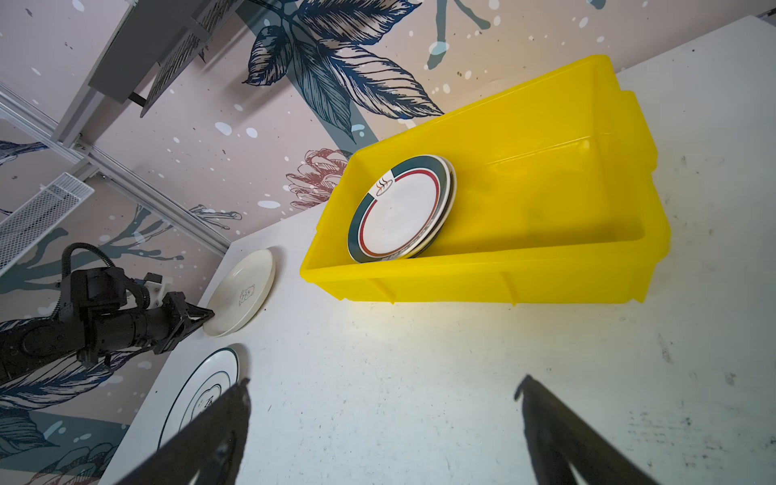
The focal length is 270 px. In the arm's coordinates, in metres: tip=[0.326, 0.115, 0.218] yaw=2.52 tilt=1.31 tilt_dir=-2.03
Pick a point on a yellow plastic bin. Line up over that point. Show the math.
Yellow plastic bin: pixel (556, 231)
Where the gripper would land: (519, 471)
Error right in the image ~ 0.110 m
Error up in the image ~ 0.190 m
Image right, in the arm's axes = (cos(yaw), sin(yaw)) = (cos(2.52), sin(2.52)) = (-0.813, 0.582)
Image up, in the arm's axes = (-sin(yaw), cos(yaw)) = (-0.582, -0.813)
Move = error right * image right + error up * image up = 0.110 * (-0.813, 0.582) + 0.190 * (-0.582, -0.813) = (-0.200, -0.090) m
Goal = tip + move = (0.326, 0.115) + (-0.200, -0.090) = (0.126, 0.025) m
Distance to move = sqrt((-0.200)**2 + (-0.090)**2) = 0.219 m
Lined up before the move (within 0.02 m)? 0.219 >= 0.02, so no
